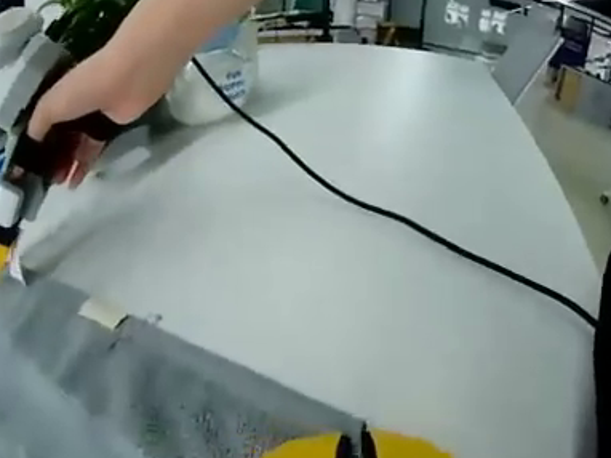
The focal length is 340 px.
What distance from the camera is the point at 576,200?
179.7 cm

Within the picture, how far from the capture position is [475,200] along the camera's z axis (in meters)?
0.245

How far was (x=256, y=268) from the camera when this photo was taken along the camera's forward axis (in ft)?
0.636

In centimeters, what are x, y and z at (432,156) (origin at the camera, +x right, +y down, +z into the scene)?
(12.2, -7.5, 31.4)

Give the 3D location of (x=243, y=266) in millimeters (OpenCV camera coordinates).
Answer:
(-36, 21, 195)

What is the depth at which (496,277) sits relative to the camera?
0.576ft

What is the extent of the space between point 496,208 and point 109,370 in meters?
0.282

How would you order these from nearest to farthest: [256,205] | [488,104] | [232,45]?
[256,205] → [232,45] → [488,104]

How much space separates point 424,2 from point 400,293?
21.890 ft

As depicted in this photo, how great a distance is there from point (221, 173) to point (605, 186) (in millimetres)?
3026

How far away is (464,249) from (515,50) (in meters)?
0.908

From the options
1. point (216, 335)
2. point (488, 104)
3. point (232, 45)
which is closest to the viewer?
point (216, 335)

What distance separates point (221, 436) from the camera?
0.377ft

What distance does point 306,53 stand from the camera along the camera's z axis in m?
0.965

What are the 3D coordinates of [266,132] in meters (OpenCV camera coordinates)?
(-0.045, -0.106, 0.360)

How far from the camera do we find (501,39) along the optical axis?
15.279 feet

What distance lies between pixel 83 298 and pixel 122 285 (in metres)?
0.030

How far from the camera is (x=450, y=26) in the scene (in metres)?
4.969

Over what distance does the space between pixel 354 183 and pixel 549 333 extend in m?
0.182

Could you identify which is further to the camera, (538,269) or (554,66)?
(554,66)

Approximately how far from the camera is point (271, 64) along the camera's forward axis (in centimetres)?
79.8

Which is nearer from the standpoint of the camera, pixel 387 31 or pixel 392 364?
pixel 392 364

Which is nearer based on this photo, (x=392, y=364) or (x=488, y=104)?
(x=392, y=364)
